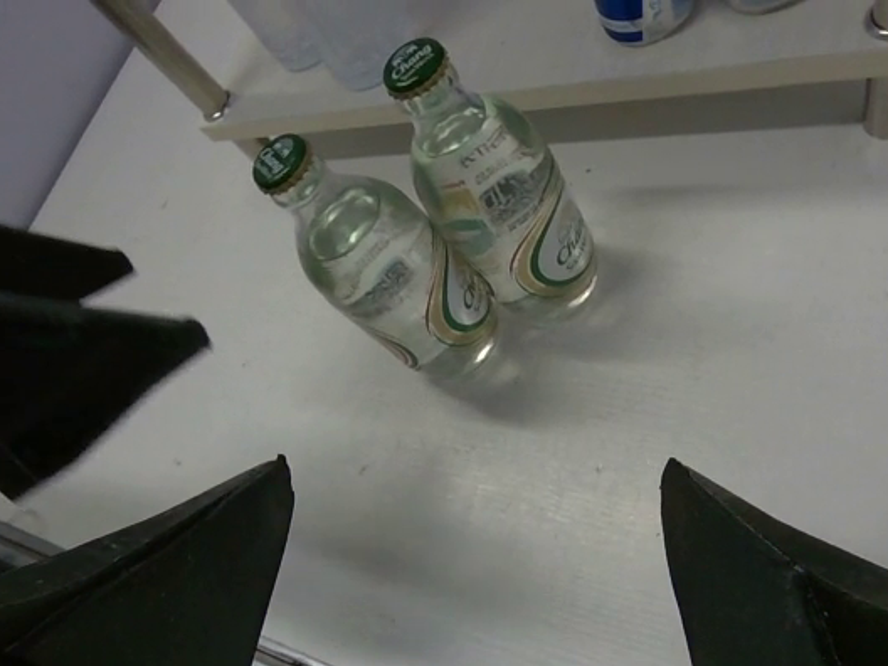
The lateral shift required before the jaws line up with the can at pixel column 626, row 26 is 2.8 inches right.
Along where the gripper points, the separation between its tips and the can at pixel column 626, row 26 is 11.3 inches.
